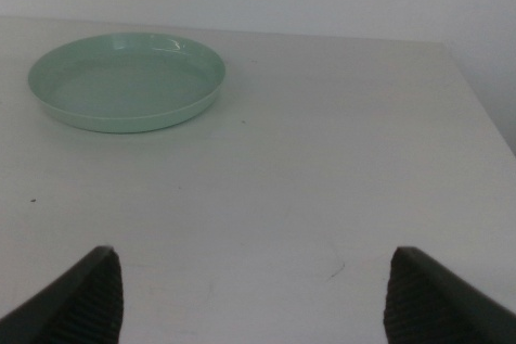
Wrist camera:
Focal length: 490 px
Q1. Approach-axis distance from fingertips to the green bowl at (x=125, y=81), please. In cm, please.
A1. 37.9

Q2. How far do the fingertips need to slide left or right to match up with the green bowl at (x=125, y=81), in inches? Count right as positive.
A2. -4.5

